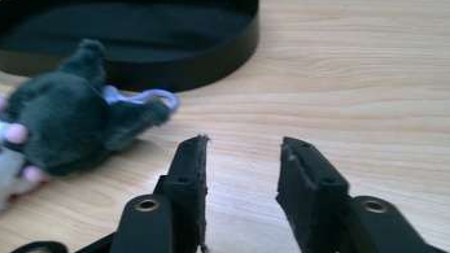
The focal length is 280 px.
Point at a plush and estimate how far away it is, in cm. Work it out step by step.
Pixel: (47, 132)
Edges: (22, 85), (75, 173)
Size in pixels = sqrt((75 - 22)^2 + (173 - 85)^2) = 103 px
Real size ≈ 6.0 cm
Depth = focal length * real size / size in pixels = 280 * 6.0 / 103 = 16.3 cm
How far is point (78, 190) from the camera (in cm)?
17.5
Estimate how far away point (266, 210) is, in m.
0.152
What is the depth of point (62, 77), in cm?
17.2
